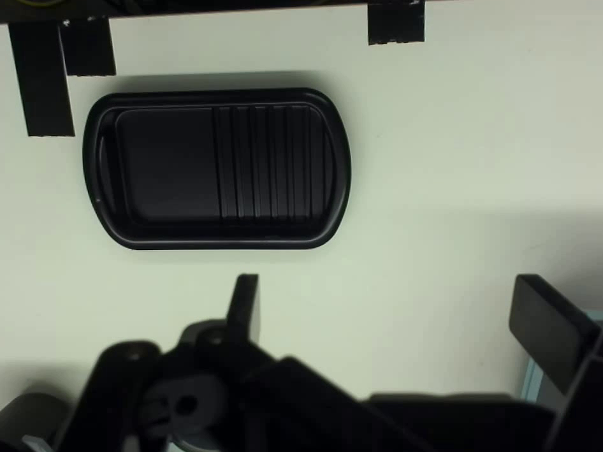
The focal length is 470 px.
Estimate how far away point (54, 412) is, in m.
0.54
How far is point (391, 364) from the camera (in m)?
0.53
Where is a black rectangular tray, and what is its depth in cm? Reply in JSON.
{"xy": [218, 164], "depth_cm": 47.0}
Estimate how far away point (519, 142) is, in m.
0.44
